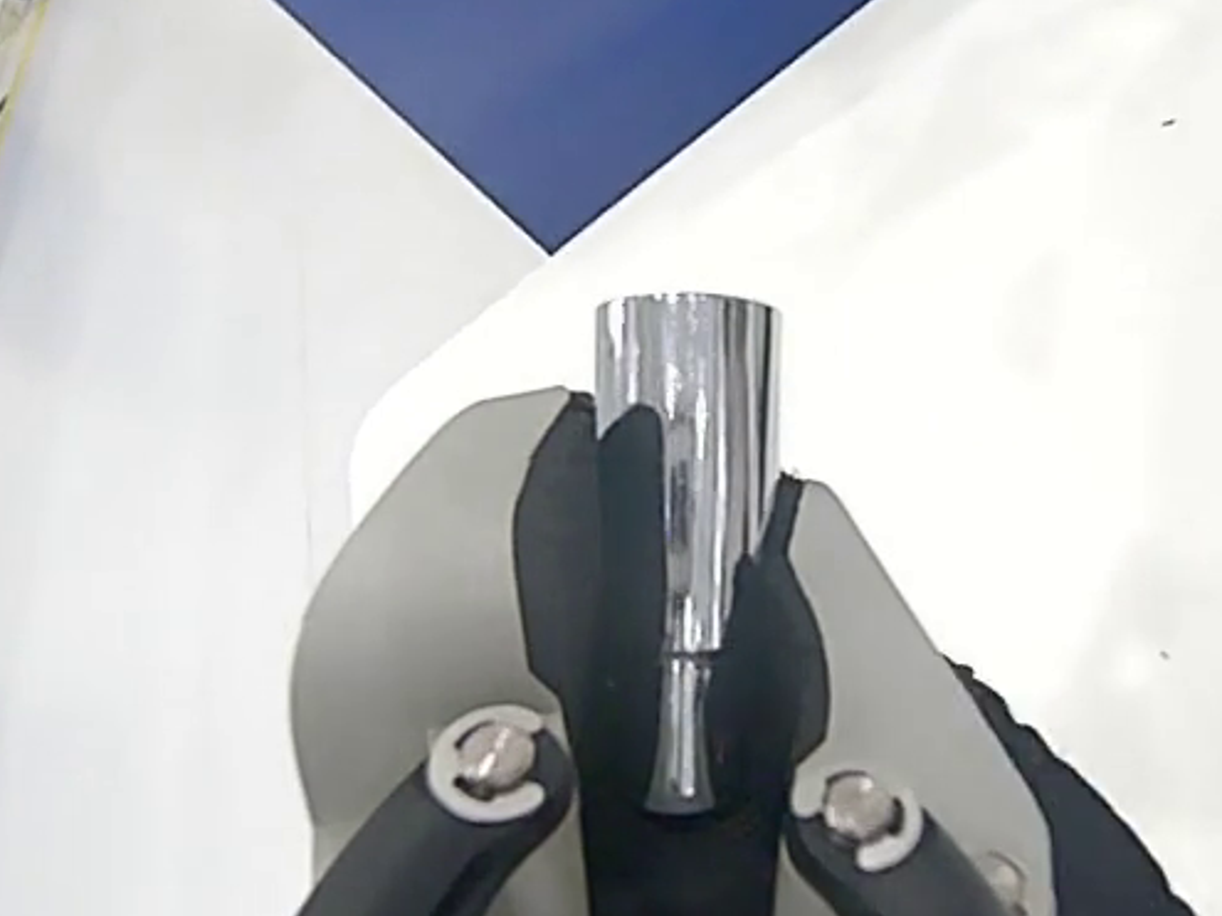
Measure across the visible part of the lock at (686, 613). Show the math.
True size ≈ 4.9 cm
Opposite edges: (686, 292), (686, 811)
Size in the image = 811 − 292 = 519 px
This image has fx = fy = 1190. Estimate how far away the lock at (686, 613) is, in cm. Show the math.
Depth = focal length × true size ÷ size in the image = 1190 × 4.9 ÷ 519 = 11.2 cm
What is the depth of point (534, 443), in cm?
10.7
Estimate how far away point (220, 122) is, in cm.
315.3
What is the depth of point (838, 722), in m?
0.10
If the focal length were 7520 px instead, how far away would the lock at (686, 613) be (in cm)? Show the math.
Depth = focal length × true size ÷ size in the image = 7520 × 4.9 ÷ 519 = 71.0 cm
